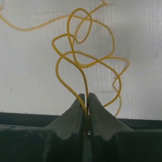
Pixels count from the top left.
What's the camera depth reading for the spot at pixel (136,54), in millimeters? Digits only. Answer: 209
Which sits in front relative to the camera, the spot at pixel (25,70) or the spot at pixel (121,47)? Answer: spot at pixel (121,47)
Camera distance of the spot at pixel (139,18), in millimeters? Digits only. Answer: 194
depth from camera for the spot at pixel (76,35)
Use millimeters. Digits only. Answer: 218
Along the viewing direction, how far away is the spot at pixel (60,63), in millimeters? Digits only. Answer: 237
How far is the spot at pixel (119,117) from where the picture was taken, in millimeters? Digits only. Answer: 246
